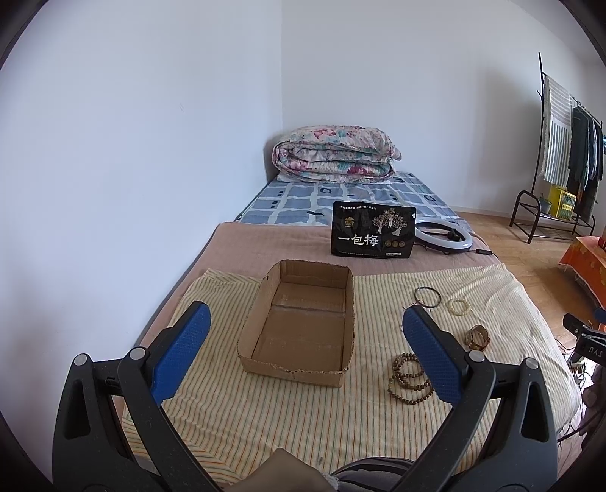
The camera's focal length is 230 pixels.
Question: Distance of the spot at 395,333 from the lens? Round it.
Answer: The camera is 41 cm from the spot at 395,333.

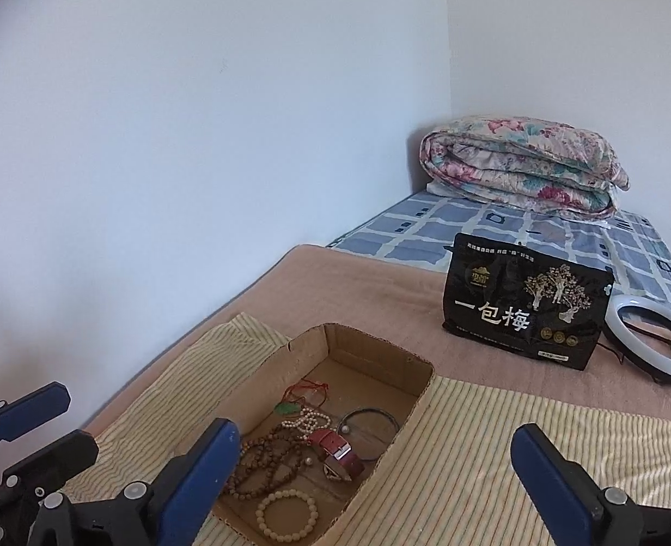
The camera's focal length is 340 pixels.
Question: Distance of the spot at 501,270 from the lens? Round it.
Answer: The camera is 42 cm from the spot at 501,270.

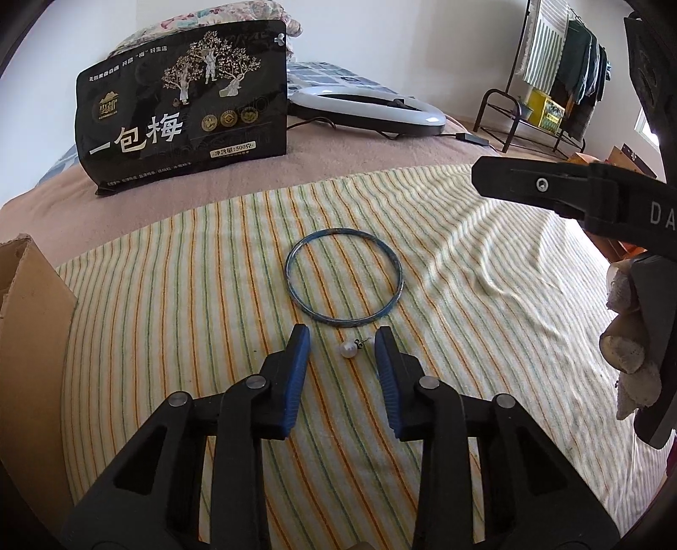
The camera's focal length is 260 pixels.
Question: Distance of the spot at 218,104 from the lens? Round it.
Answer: The camera is 19 cm from the spot at 218,104.

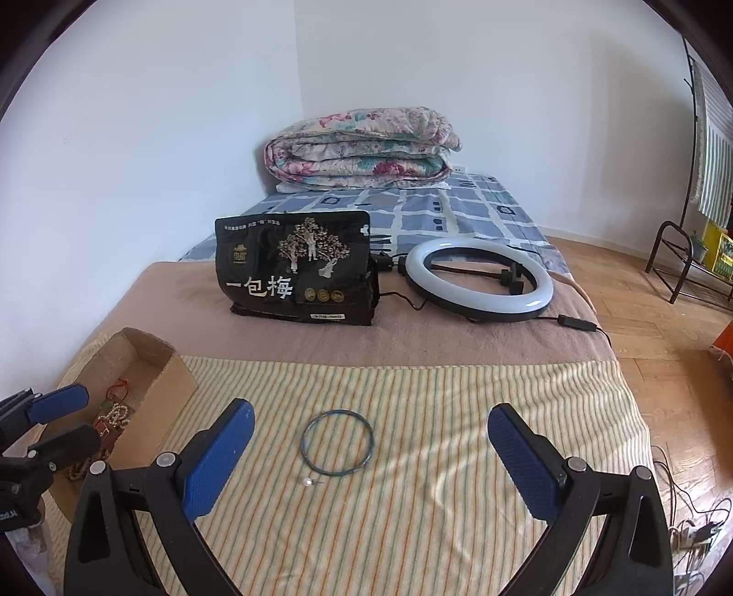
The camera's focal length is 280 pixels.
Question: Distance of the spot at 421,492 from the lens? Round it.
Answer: The camera is 21 cm from the spot at 421,492.

